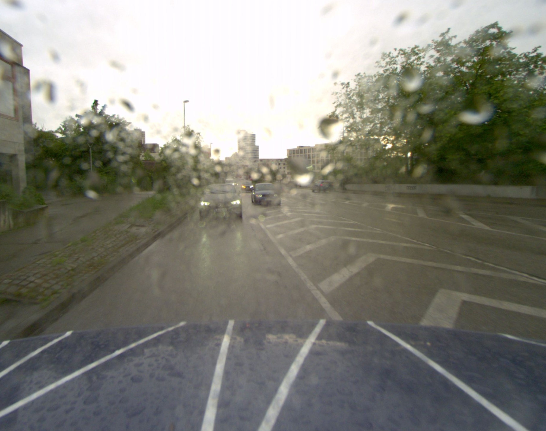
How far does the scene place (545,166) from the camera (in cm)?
1819

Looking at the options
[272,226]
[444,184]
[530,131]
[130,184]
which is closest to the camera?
[272,226]

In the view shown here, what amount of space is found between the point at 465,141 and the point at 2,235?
24669 mm

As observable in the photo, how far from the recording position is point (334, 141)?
38265 millimetres

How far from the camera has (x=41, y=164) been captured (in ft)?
82.3

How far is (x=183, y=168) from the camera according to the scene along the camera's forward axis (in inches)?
745

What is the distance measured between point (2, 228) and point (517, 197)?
79.6ft

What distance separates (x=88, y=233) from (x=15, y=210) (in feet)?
9.58

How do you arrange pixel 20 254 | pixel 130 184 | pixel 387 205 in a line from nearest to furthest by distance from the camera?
pixel 20 254, pixel 387 205, pixel 130 184

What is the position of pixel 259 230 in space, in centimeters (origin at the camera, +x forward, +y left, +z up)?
(930, 55, -46)

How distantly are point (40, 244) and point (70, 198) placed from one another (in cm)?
1332

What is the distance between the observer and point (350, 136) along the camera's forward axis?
33031 mm

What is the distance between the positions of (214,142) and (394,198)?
4322 cm

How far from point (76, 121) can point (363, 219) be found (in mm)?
25058

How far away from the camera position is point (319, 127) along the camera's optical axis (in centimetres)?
3744

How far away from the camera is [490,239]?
8.02 metres

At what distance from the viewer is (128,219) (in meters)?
8.46

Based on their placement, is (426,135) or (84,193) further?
(426,135)

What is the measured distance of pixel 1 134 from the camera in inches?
352

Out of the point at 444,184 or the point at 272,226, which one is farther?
the point at 444,184

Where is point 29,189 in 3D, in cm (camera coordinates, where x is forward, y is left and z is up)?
(1058, 1103, 112)

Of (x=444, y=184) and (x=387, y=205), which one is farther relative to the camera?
(x=444, y=184)

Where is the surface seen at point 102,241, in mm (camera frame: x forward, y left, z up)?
(6193, 4225, -648)
